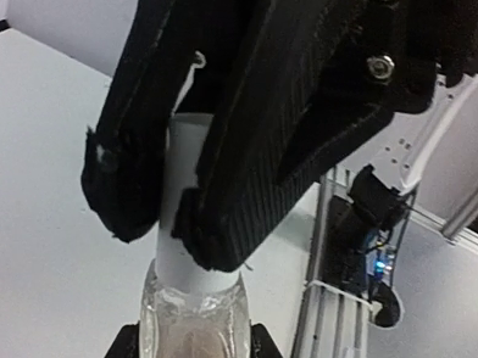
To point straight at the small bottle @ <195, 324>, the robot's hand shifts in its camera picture up.
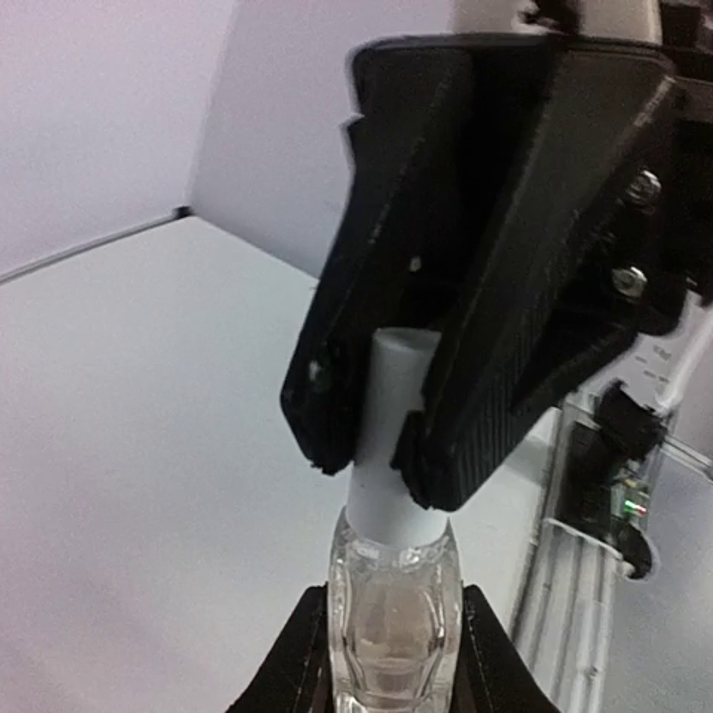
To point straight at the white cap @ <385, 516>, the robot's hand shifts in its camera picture up.
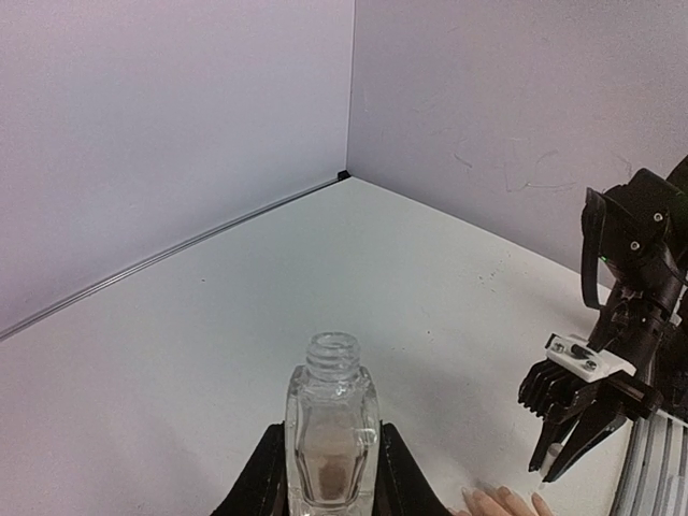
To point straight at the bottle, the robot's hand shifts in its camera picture up.
